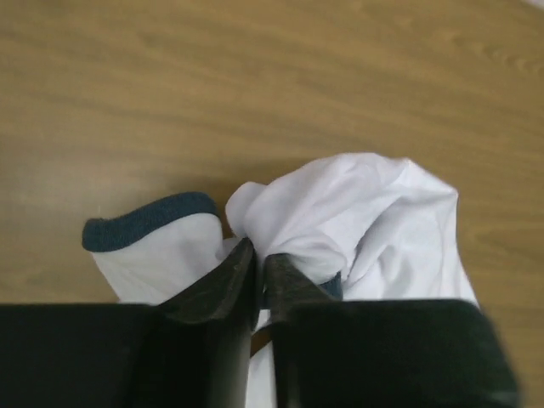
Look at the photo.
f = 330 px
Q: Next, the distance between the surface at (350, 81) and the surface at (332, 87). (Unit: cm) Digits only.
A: 1.7
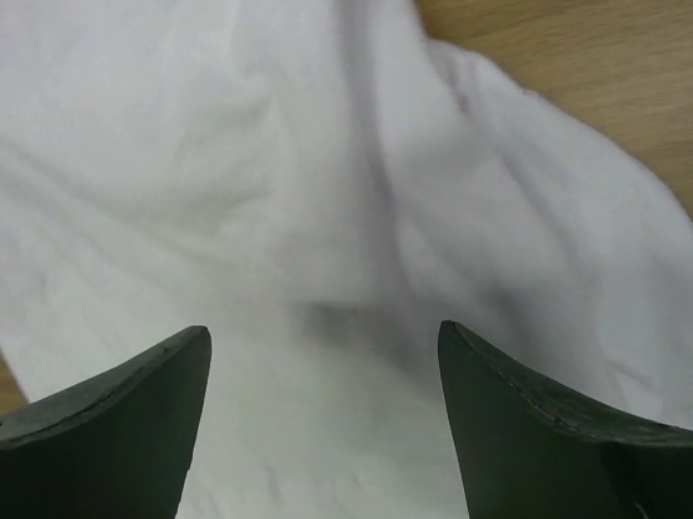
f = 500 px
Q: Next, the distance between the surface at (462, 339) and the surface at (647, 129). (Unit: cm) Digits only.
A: 8.5
